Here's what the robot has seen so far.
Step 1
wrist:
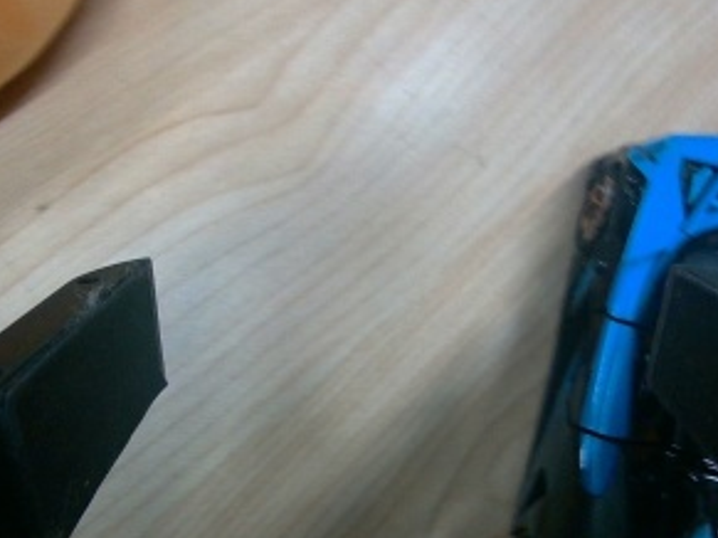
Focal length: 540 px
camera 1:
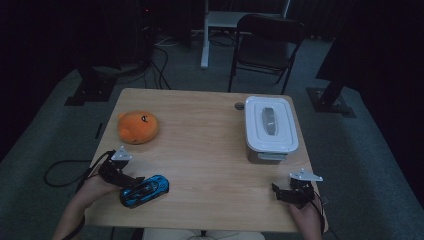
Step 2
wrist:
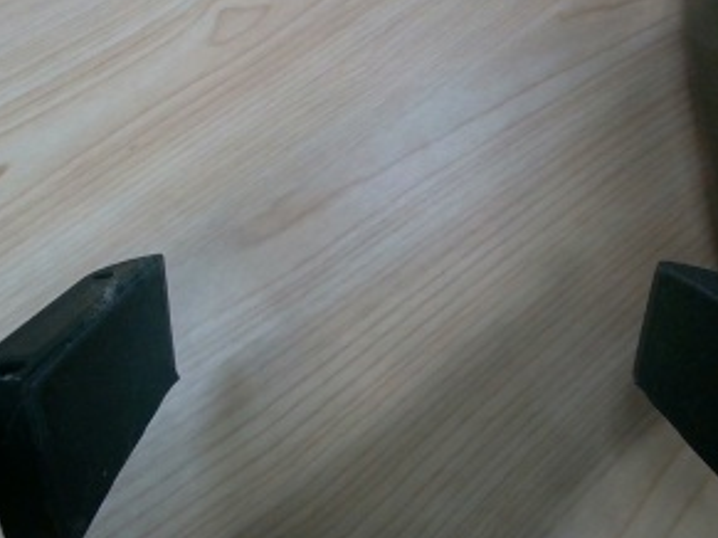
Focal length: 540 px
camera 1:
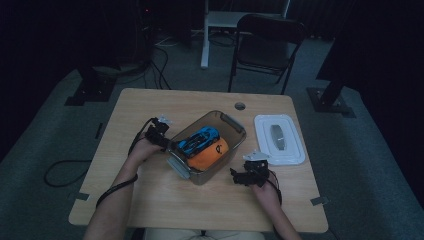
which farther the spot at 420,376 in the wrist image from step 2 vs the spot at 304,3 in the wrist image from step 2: spot at 304,3 in the wrist image from step 2
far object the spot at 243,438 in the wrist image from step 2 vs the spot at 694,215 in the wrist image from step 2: spot at 694,215 in the wrist image from step 2
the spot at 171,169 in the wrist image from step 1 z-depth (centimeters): 15.0
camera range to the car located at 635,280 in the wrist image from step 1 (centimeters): 11.6
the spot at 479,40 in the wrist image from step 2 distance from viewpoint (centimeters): 15.5
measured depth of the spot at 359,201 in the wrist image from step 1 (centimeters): 14.8
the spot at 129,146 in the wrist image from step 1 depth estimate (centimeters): 15.2
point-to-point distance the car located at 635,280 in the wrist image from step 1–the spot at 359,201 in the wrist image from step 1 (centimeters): 7.1
